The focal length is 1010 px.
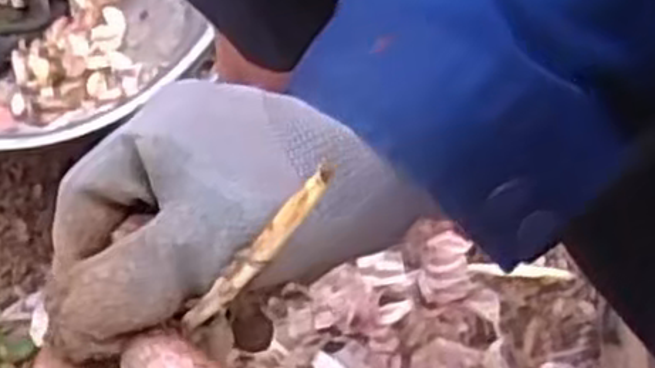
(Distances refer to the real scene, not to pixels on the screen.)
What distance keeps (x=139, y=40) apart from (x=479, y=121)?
2.008 feet

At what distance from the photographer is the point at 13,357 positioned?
802mm

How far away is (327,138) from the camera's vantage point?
13.43 inches

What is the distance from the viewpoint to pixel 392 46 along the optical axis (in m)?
0.352

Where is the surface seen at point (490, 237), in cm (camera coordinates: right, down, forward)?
(6.0, 2.0, 37.3)

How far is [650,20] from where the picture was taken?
0.372m

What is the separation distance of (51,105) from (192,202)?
57.6 centimetres

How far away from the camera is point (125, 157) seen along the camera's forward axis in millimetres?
344

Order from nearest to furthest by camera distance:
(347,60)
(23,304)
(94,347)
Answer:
(94,347) → (347,60) → (23,304)

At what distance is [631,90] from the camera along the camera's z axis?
38.1 cm

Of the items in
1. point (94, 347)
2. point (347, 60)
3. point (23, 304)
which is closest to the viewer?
point (94, 347)

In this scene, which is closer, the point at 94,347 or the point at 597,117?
the point at 94,347

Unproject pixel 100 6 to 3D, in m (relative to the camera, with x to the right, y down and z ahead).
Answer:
(-0.207, -0.162, 0.907)

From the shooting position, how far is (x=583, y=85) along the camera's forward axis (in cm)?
36.9

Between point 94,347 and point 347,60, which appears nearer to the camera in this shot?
point 94,347

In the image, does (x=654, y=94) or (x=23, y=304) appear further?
(x=23, y=304)

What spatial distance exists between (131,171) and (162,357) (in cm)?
6.5

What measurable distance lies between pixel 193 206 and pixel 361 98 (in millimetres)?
68

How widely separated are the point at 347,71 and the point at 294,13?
189 millimetres

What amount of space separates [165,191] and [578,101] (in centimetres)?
15.2

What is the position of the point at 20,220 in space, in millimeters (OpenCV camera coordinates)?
(-260, 31, 848)

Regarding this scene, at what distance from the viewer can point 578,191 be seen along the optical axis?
38.9 cm

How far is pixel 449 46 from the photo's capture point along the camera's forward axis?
1.118ft
